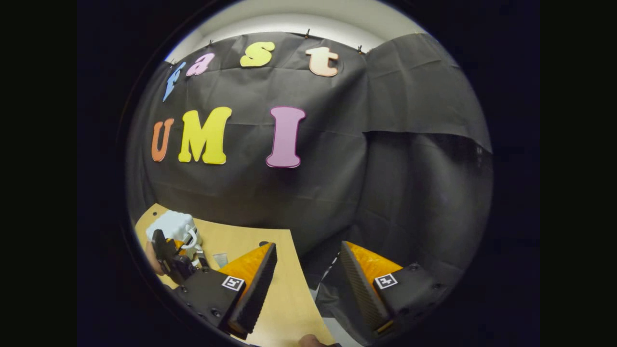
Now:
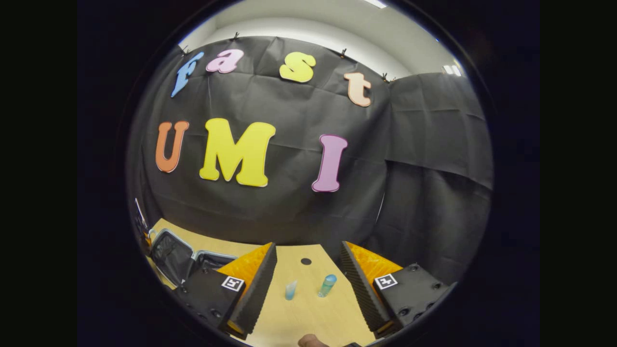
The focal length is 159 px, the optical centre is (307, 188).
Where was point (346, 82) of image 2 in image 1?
[308, 57]
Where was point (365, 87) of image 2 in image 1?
[331, 59]
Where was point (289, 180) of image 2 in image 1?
[244, 156]
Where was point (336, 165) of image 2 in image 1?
[293, 137]
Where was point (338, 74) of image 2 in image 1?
[299, 52]
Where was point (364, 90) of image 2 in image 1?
[330, 62]
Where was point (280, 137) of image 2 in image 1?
[238, 117]
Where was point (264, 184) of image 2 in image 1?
[223, 161]
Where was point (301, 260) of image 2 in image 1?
[261, 243]
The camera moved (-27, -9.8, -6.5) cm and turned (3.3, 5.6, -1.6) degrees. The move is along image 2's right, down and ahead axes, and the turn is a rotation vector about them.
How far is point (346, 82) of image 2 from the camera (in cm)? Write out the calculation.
In image 1: (308, 57)
Lens distortion: too large to triangulate
Estimated depth ≈ 75.1 cm
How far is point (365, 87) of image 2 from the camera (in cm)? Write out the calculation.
In image 1: (331, 59)
Lens distortion: too large to triangulate
Estimated depth ≈ 80.5 cm
